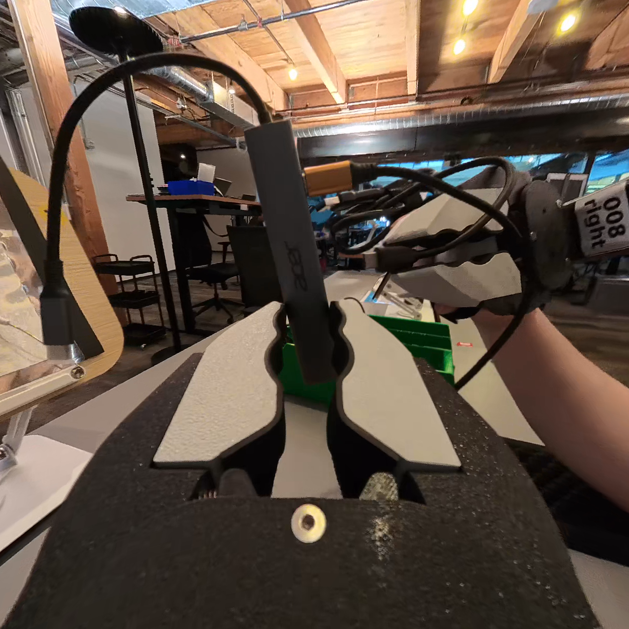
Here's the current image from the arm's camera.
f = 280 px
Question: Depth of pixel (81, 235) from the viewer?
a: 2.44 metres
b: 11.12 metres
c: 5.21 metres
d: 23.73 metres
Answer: a

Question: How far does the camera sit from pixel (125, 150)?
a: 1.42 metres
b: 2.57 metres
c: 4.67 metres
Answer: c

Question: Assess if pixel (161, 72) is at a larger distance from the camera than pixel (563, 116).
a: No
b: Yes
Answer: a

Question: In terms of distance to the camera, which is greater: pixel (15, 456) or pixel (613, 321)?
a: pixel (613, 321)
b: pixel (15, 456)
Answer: a

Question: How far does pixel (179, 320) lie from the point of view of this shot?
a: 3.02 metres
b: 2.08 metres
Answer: a

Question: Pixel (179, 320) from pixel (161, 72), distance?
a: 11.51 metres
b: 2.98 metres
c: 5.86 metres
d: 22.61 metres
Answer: b

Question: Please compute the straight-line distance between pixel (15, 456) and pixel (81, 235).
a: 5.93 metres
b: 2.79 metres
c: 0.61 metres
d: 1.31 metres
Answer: b

